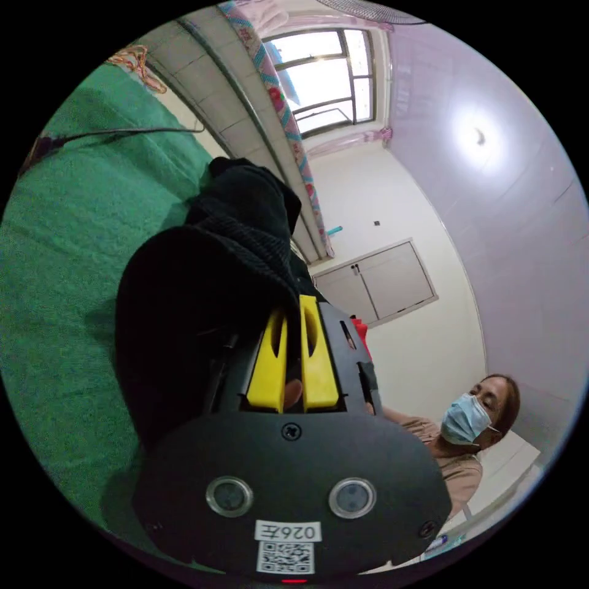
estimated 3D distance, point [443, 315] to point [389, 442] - 3.8 m
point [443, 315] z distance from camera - 2.6 m
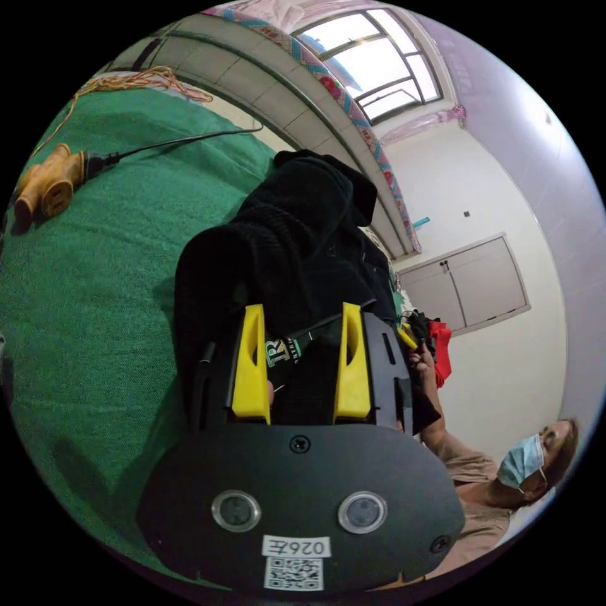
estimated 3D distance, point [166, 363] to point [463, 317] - 3.4 m
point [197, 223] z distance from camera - 0.2 m
